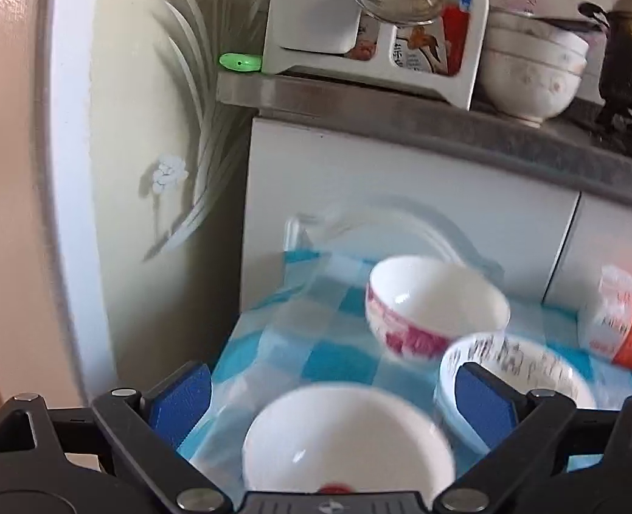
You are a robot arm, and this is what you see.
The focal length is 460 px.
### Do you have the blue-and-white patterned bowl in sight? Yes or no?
yes

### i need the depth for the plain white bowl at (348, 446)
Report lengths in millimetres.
260 mm

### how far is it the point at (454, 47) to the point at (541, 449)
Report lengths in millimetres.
447 mm

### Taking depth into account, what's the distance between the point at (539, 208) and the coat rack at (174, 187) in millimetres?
no coat rack in this image

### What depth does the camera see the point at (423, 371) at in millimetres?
371 mm

